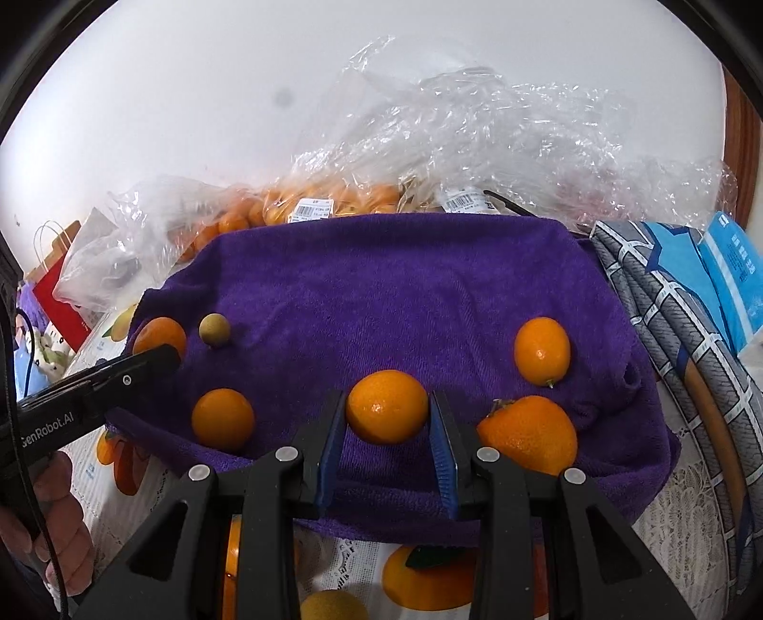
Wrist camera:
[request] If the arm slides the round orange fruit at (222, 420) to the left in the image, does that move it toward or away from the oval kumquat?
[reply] away from
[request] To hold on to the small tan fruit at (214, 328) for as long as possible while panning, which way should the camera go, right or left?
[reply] left
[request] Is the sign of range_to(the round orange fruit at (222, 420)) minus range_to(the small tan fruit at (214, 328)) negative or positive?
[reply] negative
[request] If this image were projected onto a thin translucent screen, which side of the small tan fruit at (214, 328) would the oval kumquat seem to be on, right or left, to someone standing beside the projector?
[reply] right
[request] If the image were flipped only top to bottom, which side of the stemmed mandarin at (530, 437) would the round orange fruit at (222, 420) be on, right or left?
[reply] left
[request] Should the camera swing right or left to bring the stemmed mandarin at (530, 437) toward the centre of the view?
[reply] right
